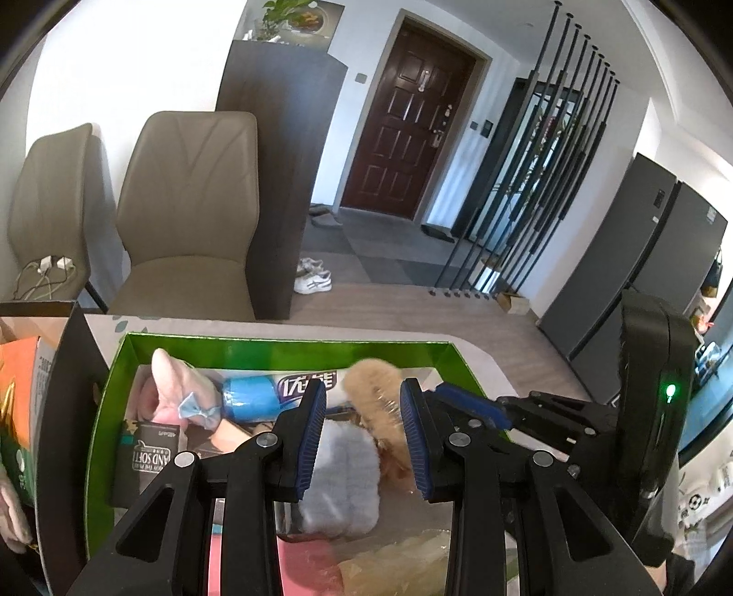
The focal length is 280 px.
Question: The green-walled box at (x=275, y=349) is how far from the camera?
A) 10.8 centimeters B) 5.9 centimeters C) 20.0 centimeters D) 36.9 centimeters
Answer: C)

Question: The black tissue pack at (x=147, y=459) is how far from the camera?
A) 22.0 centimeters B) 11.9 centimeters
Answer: B)

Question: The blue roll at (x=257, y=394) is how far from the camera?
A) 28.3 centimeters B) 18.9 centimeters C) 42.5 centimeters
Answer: B)

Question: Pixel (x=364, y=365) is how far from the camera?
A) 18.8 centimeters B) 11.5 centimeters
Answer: A)

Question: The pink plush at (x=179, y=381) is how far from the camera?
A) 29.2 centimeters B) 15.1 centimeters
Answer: B)

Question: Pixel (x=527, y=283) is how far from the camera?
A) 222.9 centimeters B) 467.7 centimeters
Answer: A)

